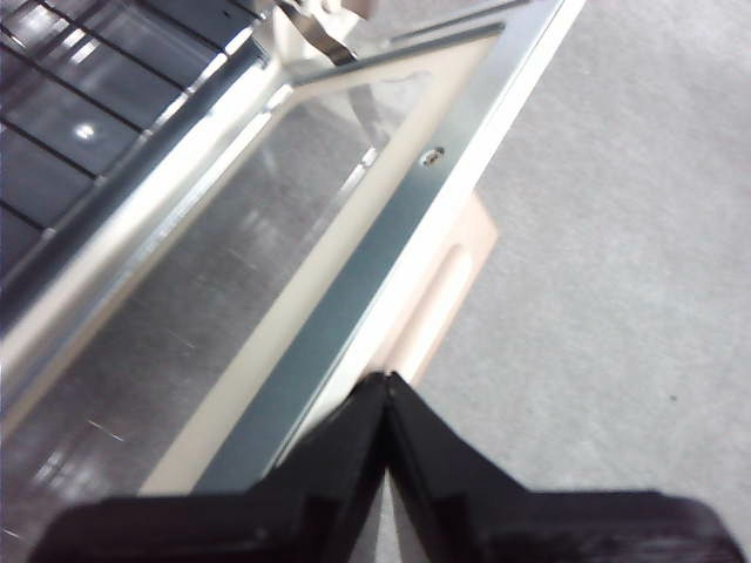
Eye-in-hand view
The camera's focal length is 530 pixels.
| measured fingertip distance to the handle near <439, 298> | 0.049 meters |
